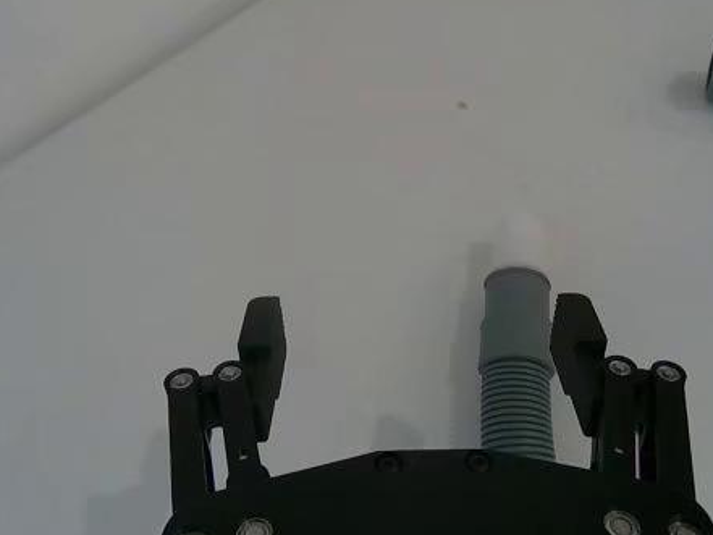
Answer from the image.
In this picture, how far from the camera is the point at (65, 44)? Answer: It's roughly 32.9cm from the lens.
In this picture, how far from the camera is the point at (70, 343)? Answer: It's roughly 27.9cm from the lens.
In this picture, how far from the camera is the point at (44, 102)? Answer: It's roughly 33.9cm from the lens.
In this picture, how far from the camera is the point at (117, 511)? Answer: It's roughly 23.6cm from the lens.
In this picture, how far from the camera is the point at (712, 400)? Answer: It's roughly 23.4cm from the lens.
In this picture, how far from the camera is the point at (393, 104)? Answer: It's roughly 35.0cm from the lens.
